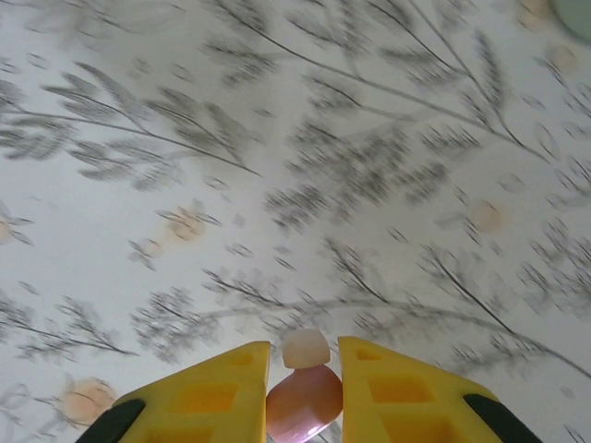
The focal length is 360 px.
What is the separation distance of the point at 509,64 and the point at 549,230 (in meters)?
0.055

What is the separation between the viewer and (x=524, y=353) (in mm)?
117

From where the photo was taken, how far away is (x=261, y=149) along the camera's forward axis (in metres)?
0.116

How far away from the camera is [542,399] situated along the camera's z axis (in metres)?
0.117

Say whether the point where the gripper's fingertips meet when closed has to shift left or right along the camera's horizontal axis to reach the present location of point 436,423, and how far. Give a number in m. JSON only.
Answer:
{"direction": "right", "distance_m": 0.021}

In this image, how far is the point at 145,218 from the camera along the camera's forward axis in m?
0.118

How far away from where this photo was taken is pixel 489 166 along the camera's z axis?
0.115m

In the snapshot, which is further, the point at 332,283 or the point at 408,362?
the point at 332,283

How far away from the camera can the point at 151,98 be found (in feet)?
0.382

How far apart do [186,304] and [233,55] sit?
0.082m

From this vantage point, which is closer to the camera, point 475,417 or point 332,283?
point 475,417

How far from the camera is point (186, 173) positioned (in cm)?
11.7

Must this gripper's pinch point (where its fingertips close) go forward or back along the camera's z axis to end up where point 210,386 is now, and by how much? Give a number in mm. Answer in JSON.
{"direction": "back", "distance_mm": 22}

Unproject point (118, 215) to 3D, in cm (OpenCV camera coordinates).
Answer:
(-5.9, -0.2, 11.8)

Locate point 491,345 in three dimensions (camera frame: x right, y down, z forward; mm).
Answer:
(63, 41, 117)

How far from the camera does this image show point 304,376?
0.085m

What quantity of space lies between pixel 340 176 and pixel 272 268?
0.037 m

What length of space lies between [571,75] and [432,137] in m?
0.048

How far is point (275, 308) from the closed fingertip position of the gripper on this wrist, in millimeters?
27

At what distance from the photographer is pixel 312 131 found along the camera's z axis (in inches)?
4.55

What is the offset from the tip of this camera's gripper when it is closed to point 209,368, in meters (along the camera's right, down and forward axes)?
(-0.020, -0.005, -0.018)

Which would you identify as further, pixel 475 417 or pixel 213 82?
pixel 213 82

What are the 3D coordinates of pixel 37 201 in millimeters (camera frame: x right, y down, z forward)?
(-87, -7, 119)

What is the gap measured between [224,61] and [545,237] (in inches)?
4.64
